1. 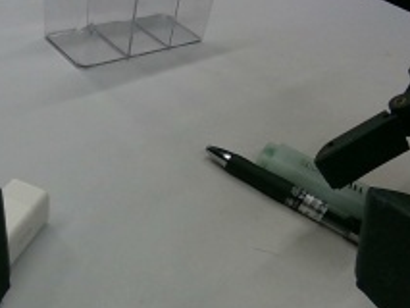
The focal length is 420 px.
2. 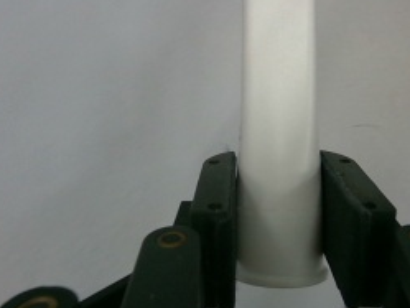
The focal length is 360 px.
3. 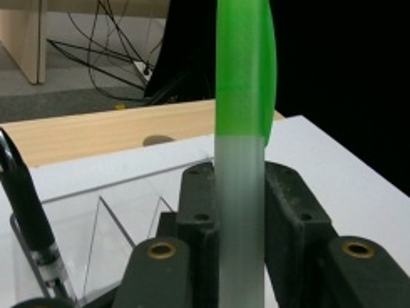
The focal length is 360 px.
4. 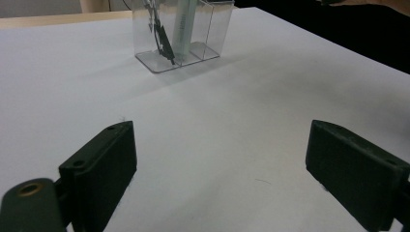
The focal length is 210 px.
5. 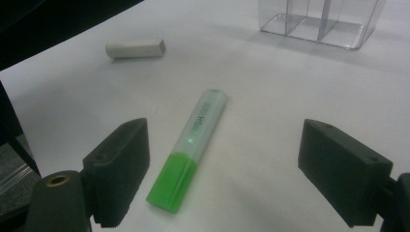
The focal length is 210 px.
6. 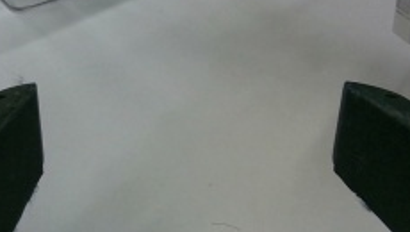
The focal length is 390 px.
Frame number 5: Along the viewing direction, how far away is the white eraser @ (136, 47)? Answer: ~30.3 cm.
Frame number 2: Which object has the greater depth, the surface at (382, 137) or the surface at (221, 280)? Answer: The surface at (382, 137).
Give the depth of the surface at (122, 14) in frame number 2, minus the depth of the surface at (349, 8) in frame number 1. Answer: -37.0 cm.
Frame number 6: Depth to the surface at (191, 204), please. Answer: ~19.5 cm.
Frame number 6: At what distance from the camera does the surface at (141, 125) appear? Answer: ~21.5 cm.
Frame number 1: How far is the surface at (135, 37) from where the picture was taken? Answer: ~31.7 cm.
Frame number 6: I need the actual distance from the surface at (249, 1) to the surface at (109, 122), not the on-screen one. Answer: ~19.7 cm.
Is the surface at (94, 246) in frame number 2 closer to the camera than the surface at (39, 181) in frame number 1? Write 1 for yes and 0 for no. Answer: 1
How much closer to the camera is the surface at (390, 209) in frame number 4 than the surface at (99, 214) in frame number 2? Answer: 9.4 cm.
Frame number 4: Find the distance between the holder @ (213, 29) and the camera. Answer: ~29.6 cm.
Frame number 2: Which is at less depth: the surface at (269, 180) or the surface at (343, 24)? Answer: The surface at (269, 180).
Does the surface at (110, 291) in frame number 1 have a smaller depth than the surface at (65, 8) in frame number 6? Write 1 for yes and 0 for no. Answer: 1
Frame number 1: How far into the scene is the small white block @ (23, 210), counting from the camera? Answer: ~16.7 cm.
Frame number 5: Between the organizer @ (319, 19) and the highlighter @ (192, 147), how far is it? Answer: ~20.1 cm.
